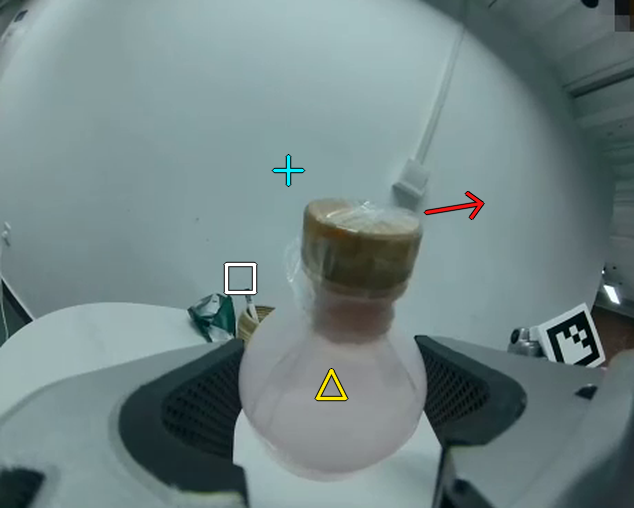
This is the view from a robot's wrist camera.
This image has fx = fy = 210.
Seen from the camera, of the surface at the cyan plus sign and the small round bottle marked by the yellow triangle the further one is the surface at the cyan plus sign.
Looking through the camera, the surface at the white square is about 58cm away.
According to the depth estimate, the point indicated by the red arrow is 60cm from the camera.
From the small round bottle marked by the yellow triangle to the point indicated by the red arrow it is 82cm.
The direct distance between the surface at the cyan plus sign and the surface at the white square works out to 33cm.
